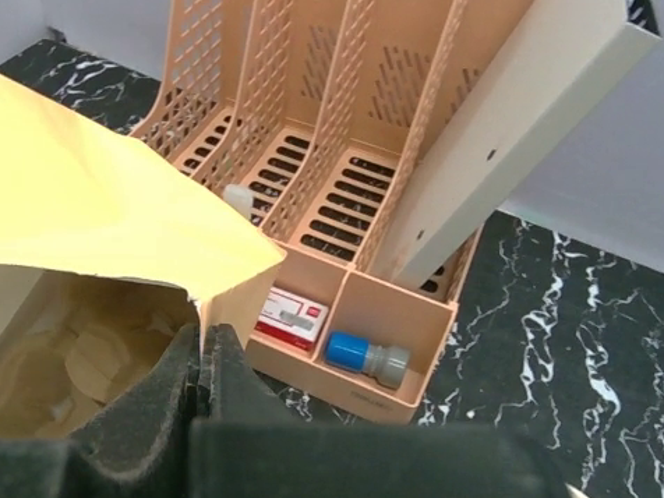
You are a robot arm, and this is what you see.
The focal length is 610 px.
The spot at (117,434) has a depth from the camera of 7.6 cm.
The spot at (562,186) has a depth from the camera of 65.5 cm.
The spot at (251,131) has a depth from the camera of 63.2 cm.
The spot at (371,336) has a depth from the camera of 50.6 cm.
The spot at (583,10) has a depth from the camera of 39.1 cm.
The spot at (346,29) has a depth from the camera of 52.7 cm.
